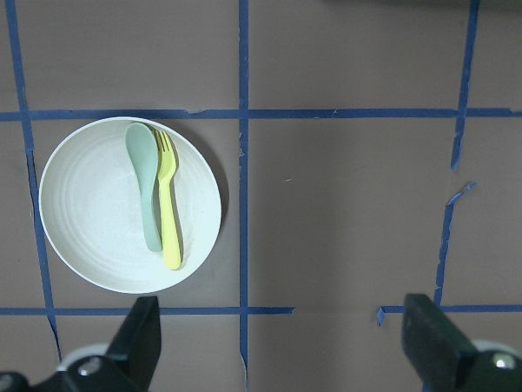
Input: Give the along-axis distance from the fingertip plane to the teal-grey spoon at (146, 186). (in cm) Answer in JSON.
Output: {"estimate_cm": 28.6}
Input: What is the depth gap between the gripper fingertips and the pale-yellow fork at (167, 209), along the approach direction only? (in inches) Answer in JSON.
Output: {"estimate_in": 11.5}
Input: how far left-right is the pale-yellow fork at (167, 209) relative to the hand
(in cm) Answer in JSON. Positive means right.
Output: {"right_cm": -11.1}
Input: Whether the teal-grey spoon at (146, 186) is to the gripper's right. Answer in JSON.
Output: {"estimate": false}
